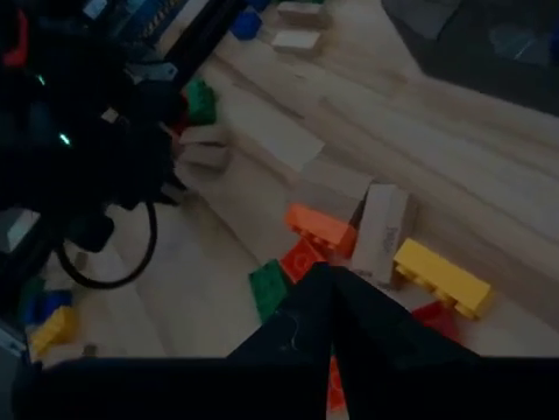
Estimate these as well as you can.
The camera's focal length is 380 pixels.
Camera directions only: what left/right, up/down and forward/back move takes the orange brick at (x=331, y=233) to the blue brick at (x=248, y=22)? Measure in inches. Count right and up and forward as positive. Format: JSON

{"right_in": -3.8, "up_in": 11.4, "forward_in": 8.9}

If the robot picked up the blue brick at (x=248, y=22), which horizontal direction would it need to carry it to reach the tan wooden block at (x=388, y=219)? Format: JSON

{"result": "right"}

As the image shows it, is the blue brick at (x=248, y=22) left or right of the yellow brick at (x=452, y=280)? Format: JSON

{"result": "left"}

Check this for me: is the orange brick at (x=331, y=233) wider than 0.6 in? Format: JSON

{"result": true}

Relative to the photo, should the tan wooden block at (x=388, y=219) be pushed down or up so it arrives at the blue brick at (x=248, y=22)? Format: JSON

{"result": "up"}

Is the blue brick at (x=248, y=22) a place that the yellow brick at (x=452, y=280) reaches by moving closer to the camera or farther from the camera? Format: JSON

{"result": "farther"}

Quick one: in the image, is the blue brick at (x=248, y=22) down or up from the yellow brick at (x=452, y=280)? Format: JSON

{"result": "up"}

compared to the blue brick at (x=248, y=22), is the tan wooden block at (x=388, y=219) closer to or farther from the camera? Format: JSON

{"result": "closer"}

